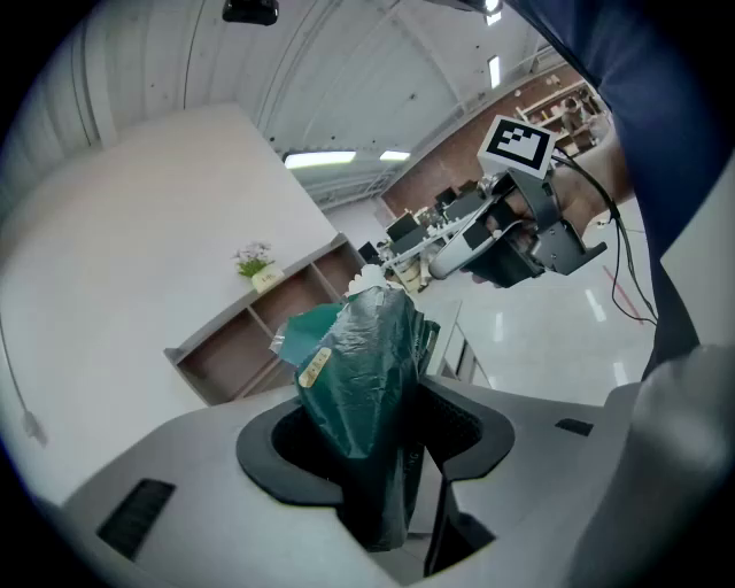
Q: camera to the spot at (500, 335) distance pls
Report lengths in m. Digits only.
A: 1.26
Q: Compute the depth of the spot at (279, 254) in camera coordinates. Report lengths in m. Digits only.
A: 0.76
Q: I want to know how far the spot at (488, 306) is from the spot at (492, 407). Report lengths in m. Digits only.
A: 2.02
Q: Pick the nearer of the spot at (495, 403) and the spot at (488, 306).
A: spot at (495, 403)
